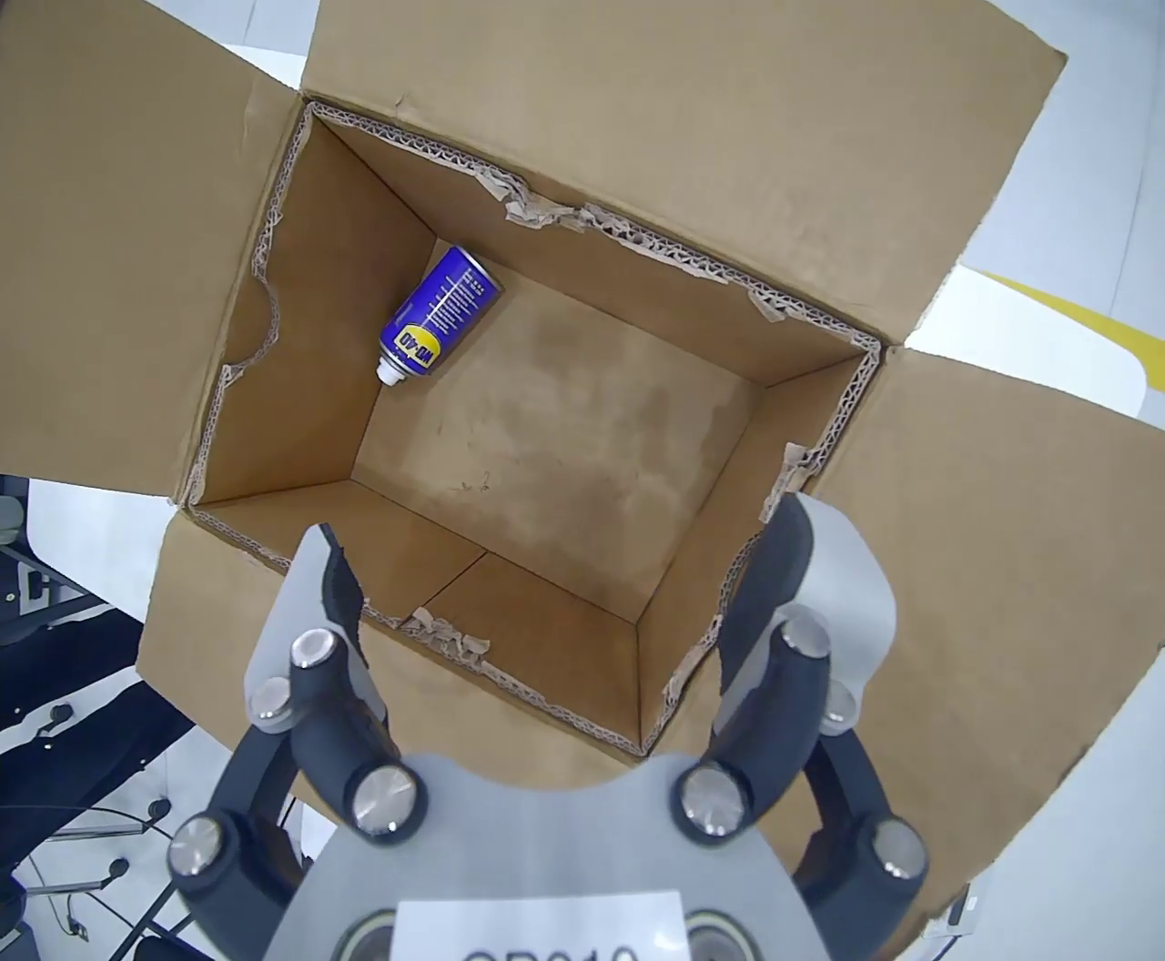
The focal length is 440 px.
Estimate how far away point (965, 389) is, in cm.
16.8
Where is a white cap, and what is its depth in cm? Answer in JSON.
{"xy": [390, 375], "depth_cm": 35.7}
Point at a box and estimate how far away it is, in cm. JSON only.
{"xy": [717, 215], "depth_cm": 18.5}
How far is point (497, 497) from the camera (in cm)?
38.4
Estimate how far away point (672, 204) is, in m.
0.19
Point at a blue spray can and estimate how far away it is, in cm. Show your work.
Pixel: (455, 291)
Endpoints: (381, 380), (480, 265)
Size in the image = sqrt((480 - 381)^2 + (380 - 265)^2) = 152 px
True size: about 12.2 cm
Distance = focal length * true size / size in the image = 440 * 12.2 / 152 = 35.3 cm
